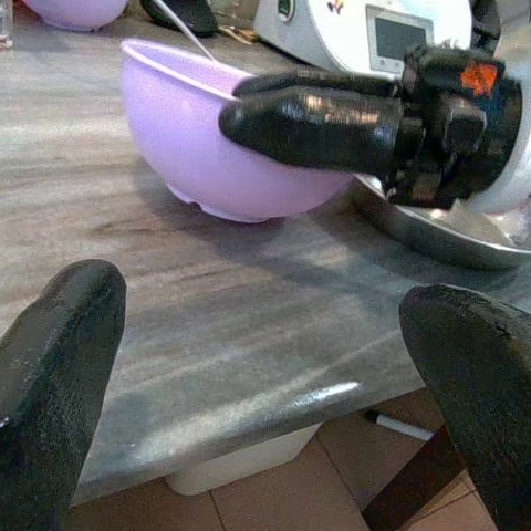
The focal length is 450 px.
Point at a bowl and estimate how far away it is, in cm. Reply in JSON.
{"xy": [176, 91], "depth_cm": 17.9}
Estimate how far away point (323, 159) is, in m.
0.163
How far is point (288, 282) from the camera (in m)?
0.214
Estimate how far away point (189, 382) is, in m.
0.157
